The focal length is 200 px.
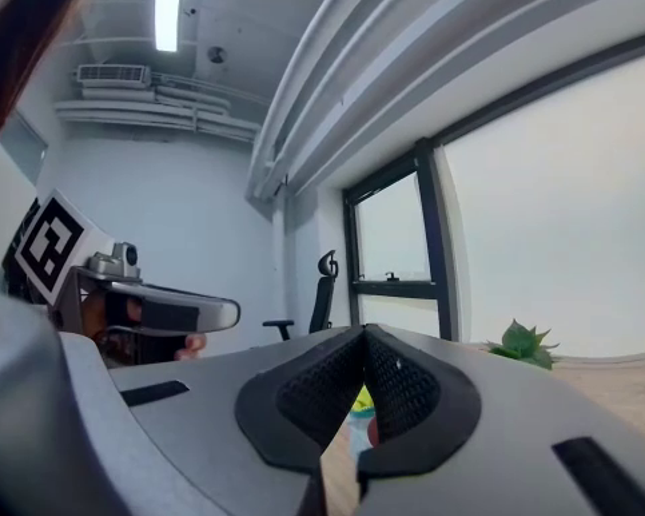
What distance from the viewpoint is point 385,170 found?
1.322 m

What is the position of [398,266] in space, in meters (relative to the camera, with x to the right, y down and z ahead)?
(0.521, 0.069, 1.331)

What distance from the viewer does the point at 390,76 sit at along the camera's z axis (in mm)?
758

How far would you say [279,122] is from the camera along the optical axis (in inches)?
44.79

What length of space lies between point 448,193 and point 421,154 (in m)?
0.288

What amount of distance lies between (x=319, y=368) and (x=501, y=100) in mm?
1215

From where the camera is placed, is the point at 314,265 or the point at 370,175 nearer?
the point at 370,175

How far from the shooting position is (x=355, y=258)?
1719 millimetres

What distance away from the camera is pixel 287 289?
2212 millimetres

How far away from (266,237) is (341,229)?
113.2 cm

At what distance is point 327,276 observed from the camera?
139.8 cm

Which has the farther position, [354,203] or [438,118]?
[354,203]

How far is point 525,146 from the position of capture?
0.525 meters

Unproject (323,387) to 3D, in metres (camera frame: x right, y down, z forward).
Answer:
(-0.001, 0.055, 0.082)

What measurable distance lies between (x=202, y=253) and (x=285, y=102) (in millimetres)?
1869

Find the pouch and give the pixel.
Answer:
(358, 401)

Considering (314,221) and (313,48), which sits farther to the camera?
(314,221)

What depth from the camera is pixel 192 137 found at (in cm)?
219.5
